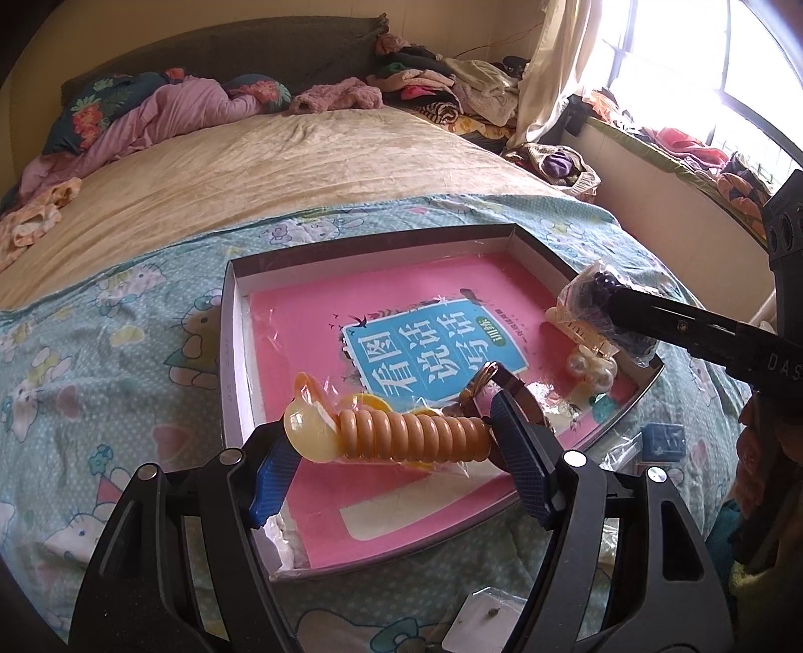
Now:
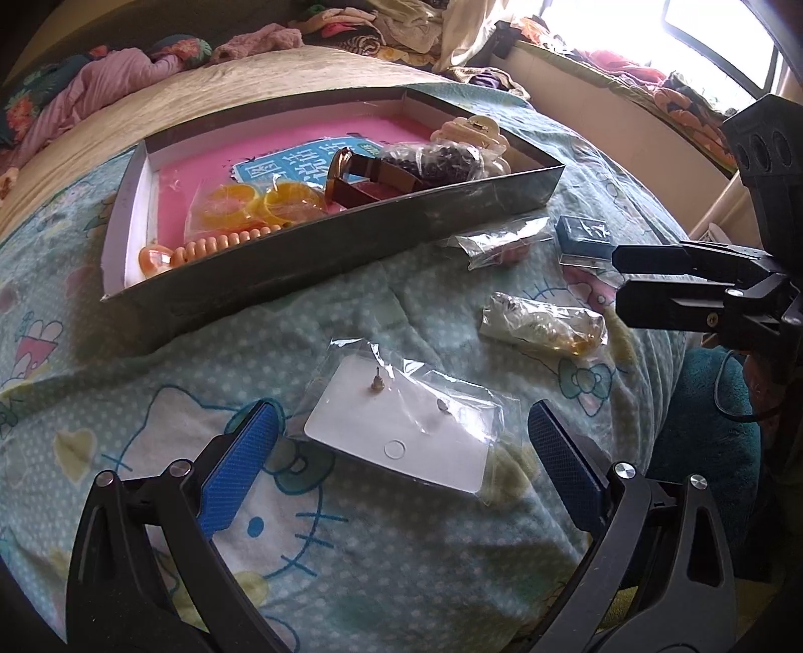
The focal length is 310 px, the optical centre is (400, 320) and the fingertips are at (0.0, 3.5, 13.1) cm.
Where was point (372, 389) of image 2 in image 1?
[489, 614]
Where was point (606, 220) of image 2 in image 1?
[682, 406]
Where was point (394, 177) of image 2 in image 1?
[532, 408]
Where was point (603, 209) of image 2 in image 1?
[681, 389]
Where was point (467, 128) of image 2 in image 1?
[583, 313]
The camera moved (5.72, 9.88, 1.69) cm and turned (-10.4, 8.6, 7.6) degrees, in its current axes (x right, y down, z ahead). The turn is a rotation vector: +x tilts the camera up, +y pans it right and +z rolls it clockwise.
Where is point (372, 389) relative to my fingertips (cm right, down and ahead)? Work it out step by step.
Match in image 1: (489, 614)
Lens distortion: too large to triangulate
Estimated depth ≈ 11.4 cm
Right of the camera = (x − centre x) × depth ÷ focal length = (372 − 400) × 11.4 ÷ 310 = -1.0 cm
Down from the camera = (y − centre y) × depth ÷ focal length = (389 − 320) × 11.4 ÷ 310 = 2.5 cm
Offset = (right, down, depth) − fingertips = (-1.0, 2.5, 11.4) − (0.0, 3.5, 13.1) = (-1.0, -1.0, -1.7) cm
If I closed now, would that point be between the fingertips? maybe
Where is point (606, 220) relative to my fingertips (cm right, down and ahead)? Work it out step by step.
Match in image 1: (682, 406)
Lens distortion: too large to triangulate
Estimated depth ≈ 22.7 cm
Right of the camera ≈ 18.8 cm
Down from the camera ≈ -9.2 cm
Offset = (right, down, depth) − fingertips = (18.8, -9.2, 22.7) − (0.0, 3.5, 13.1) = (18.8, -12.7, 9.6) cm
If I closed now, would that point be between the fingertips? no
